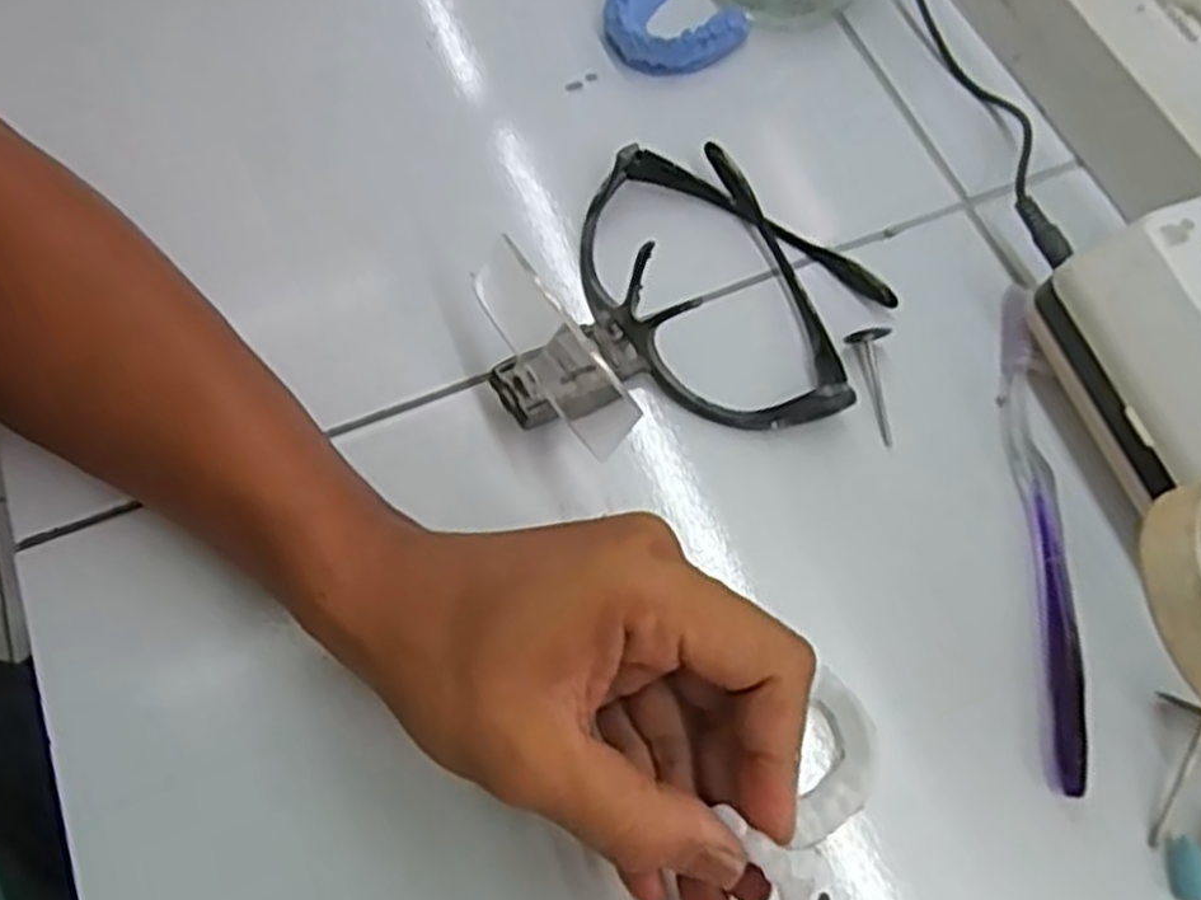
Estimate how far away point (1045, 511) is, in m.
0.339
